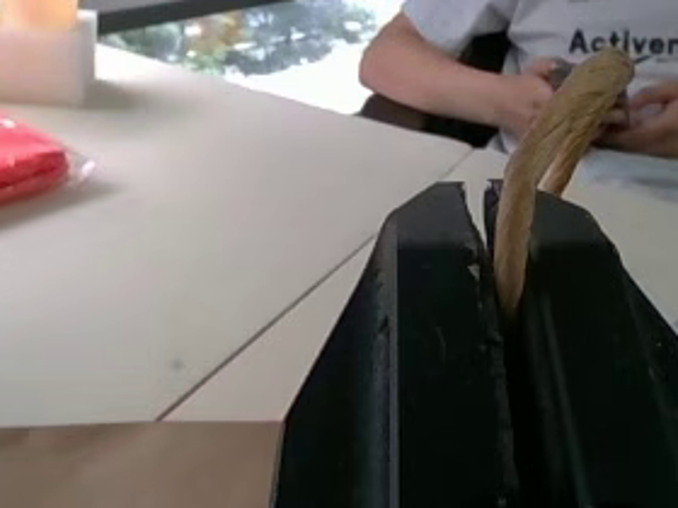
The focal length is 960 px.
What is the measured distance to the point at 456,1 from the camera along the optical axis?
1.151m

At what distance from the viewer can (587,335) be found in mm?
68

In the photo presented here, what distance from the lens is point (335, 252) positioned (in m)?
0.571

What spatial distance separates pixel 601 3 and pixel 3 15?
633 millimetres

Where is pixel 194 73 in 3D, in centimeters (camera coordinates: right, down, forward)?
(-12.8, -16.1, 84.6)

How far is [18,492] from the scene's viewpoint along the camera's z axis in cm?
34.9

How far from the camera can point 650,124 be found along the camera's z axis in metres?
0.939

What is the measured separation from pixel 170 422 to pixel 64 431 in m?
0.041

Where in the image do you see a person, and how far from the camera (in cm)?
(669,8), 100.0 cm

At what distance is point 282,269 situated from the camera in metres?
0.547

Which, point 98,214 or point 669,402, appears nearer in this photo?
point 669,402

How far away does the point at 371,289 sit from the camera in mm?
78

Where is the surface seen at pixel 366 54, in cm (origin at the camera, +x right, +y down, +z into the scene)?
(3.5, -25.5, 120.1)

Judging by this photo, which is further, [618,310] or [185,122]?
[185,122]

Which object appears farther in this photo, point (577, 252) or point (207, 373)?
point (207, 373)

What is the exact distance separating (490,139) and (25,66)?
0.584 metres

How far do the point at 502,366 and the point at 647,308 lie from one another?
0.55 inches

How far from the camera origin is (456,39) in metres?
1.169
